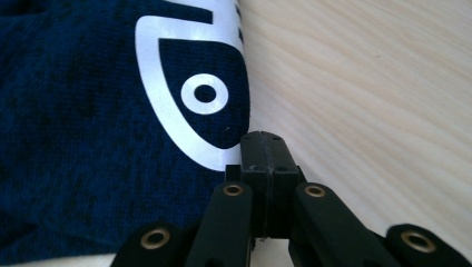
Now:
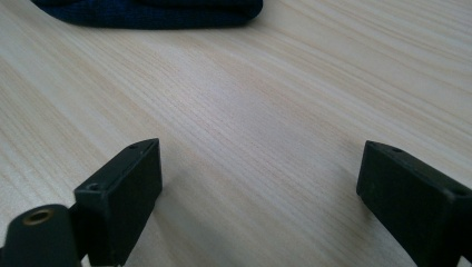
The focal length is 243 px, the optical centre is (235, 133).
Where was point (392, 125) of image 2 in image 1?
out of view
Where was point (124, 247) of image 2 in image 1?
on the gripper
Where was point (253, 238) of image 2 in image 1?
out of view
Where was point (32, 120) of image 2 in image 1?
out of view
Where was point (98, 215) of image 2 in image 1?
on the gripper
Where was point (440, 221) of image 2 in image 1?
on the gripper
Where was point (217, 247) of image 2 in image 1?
out of view
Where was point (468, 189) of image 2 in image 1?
on the gripper
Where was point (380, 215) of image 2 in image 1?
on the gripper
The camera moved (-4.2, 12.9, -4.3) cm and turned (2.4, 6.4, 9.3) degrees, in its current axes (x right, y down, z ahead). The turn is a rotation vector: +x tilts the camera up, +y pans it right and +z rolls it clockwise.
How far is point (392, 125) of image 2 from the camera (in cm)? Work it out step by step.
Match in image 1: out of view, so can't triangulate
Estimated depth ~ 11.9 cm
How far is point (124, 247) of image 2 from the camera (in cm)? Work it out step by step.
Match in image 1: it moves with the camera, so can't triangulate
Estimated depth ~ 6.3 cm
